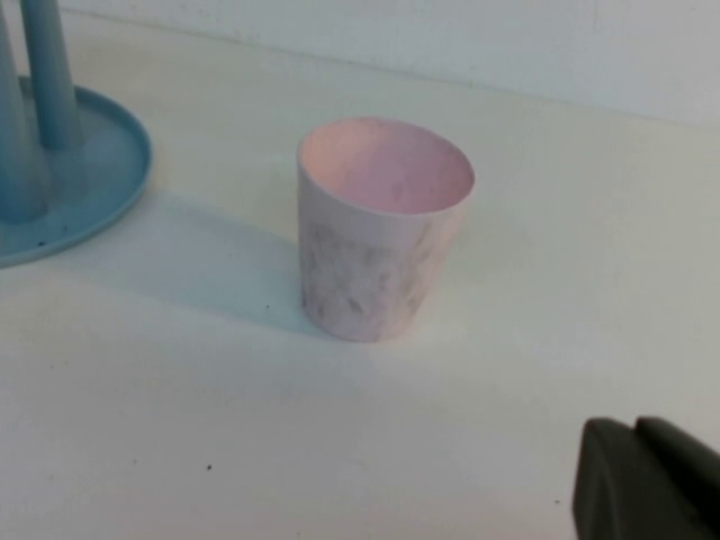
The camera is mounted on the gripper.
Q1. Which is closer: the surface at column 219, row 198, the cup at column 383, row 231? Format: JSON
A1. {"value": "cup at column 383, row 231"}

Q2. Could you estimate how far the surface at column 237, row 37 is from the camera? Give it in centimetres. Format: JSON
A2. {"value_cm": 53.8}

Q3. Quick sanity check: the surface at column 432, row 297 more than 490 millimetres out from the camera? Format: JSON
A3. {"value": false}

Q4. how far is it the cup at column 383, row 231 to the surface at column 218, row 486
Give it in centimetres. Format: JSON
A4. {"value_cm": 11.7}

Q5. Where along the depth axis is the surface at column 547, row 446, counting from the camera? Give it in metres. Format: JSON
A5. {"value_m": 0.298}

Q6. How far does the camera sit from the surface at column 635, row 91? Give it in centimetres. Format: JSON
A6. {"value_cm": 52.9}

